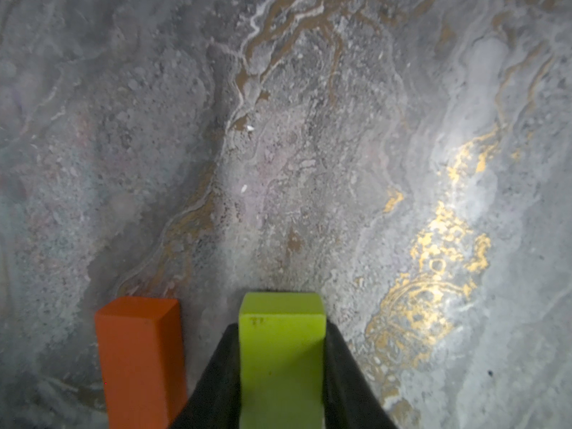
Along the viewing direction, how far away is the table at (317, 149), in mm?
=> approx. 83 millimetres
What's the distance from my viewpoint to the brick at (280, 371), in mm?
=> approx. 82 millimetres
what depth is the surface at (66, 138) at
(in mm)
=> approx. 94 millimetres
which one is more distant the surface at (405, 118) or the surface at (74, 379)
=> the surface at (74, 379)
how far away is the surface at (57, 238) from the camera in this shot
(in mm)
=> approx. 104 millimetres
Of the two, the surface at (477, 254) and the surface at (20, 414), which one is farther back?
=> the surface at (20, 414)
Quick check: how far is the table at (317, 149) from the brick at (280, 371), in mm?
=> approx. 71 millimetres
